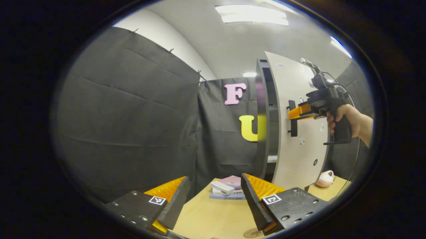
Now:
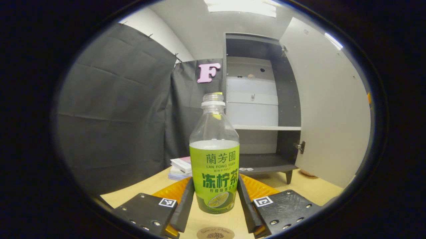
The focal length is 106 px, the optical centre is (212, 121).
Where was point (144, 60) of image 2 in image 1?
[171, 82]
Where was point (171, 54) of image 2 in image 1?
[195, 71]
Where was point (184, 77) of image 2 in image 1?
[211, 98]
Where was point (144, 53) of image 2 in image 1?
[169, 75]
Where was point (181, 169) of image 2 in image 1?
[222, 191]
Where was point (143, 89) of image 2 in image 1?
[174, 113]
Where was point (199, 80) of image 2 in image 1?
[226, 102]
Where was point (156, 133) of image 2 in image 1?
[188, 155]
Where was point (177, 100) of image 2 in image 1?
[207, 122]
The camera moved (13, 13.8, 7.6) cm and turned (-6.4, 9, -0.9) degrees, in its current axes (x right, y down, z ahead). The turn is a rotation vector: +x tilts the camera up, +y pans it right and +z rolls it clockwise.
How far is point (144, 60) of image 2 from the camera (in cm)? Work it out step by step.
Same point in image 1: (171, 82)
Lens distortion: too large to triangulate
Depth by eye: about 70.2 cm
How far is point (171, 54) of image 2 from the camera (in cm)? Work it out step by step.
Same point in image 1: (195, 71)
Lens distortion: too large to triangulate
Depth by eye: about 109.3 cm
